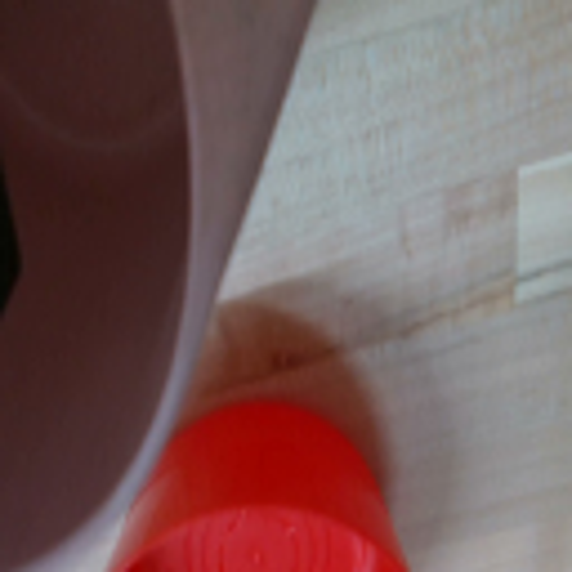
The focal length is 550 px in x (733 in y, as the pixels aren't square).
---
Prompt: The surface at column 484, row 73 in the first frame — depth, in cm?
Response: 14.2 cm

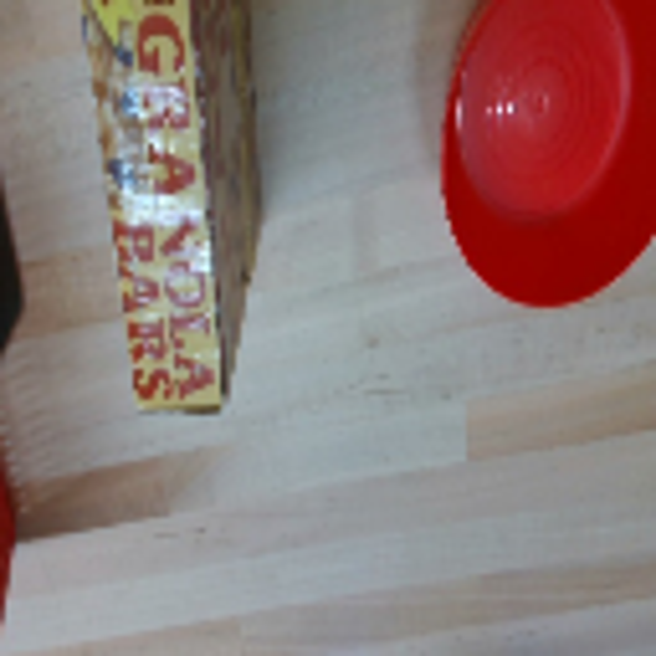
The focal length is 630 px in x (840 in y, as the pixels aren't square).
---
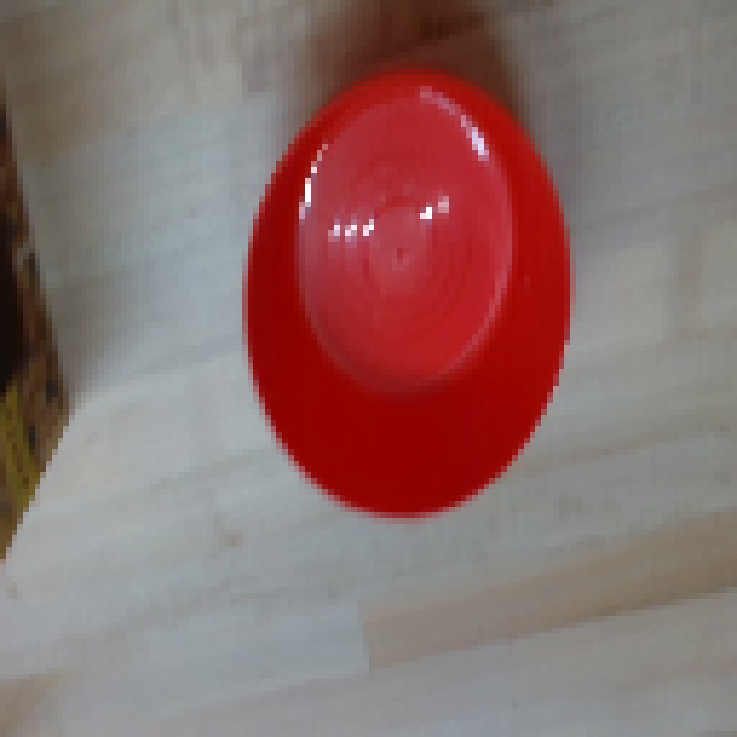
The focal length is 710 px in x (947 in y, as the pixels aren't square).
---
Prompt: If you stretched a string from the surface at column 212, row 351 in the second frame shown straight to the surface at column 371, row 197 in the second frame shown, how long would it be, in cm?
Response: 16.1 cm

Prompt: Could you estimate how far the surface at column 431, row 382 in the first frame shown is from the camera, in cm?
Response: 17.6 cm

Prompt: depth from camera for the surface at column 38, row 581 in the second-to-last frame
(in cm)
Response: 41.9 cm

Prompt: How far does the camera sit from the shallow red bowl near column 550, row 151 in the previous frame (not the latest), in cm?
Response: 32.6 cm

